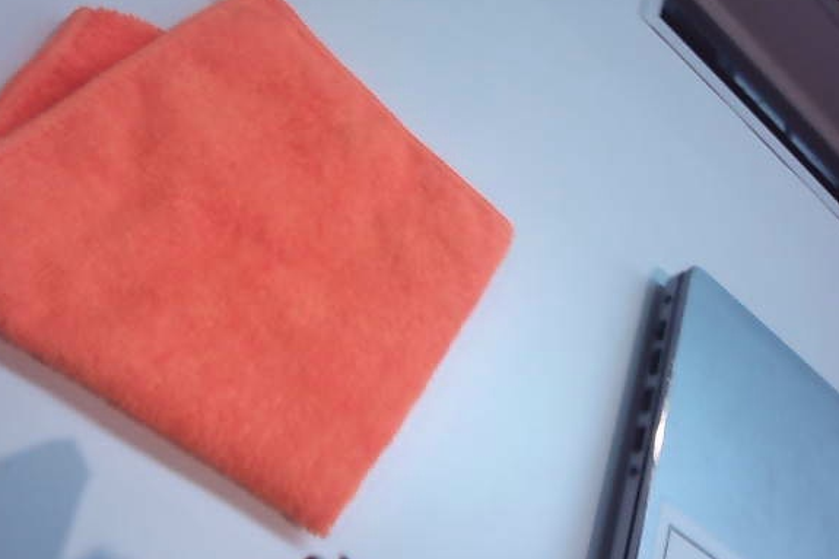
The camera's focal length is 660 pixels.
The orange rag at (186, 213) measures 16.6 centimetres across.
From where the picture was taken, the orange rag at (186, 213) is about 21.8 centimetres away.
